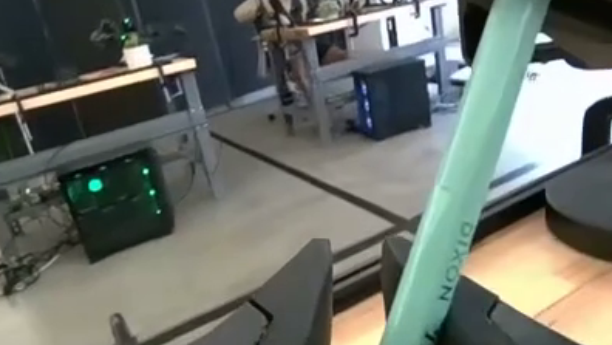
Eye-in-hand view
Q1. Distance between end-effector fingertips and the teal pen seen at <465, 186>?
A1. 1.8in

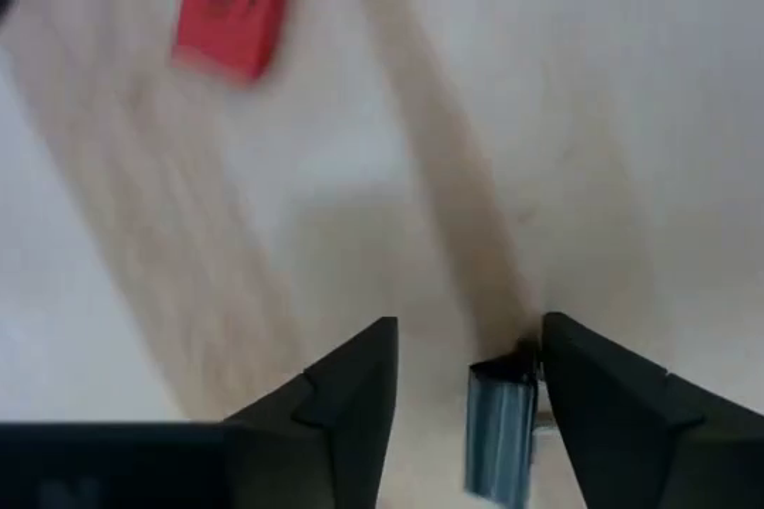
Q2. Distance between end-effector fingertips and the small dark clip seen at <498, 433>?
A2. 0.9in

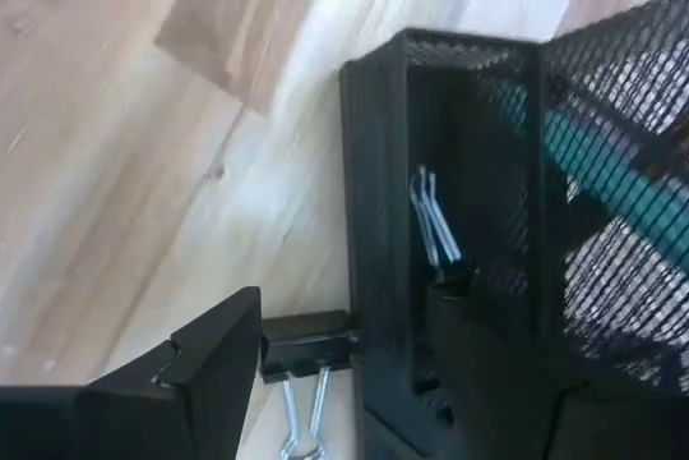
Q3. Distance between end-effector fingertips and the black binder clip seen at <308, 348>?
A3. 1.5in

